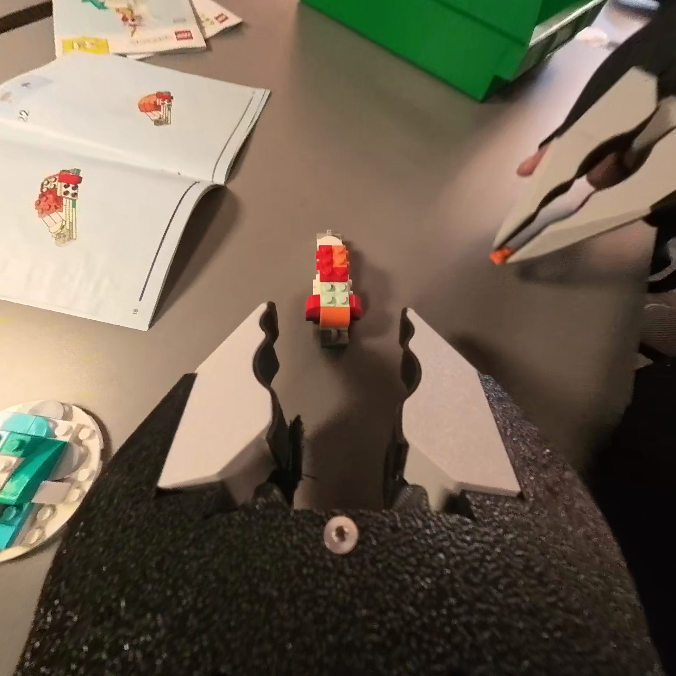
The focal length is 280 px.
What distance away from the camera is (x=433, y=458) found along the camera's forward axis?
0.218 ft

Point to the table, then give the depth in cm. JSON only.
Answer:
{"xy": [402, 164], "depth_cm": 23.8}

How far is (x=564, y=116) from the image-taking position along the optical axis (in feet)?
0.960

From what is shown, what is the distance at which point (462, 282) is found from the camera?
0.194 m

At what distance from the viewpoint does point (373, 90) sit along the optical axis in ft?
0.914

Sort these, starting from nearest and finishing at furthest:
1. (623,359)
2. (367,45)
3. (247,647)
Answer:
(247,647)
(623,359)
(367,45)

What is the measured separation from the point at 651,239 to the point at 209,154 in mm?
355

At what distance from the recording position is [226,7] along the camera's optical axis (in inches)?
12.48

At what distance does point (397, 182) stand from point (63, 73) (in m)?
0.286

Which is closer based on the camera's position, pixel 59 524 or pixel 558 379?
pixel 59 524

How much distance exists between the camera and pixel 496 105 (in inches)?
11.37

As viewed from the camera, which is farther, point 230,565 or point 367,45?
point 367,45

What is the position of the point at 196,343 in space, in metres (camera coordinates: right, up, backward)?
(-0.080, -0.003, -0.159)

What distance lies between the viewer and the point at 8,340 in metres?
0.150

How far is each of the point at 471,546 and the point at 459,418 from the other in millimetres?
33

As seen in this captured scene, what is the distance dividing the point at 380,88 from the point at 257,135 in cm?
14.2

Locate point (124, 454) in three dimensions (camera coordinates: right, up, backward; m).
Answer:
(-0.050, -0.027, -0.067)

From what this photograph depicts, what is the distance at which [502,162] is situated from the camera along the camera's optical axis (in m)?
0.252
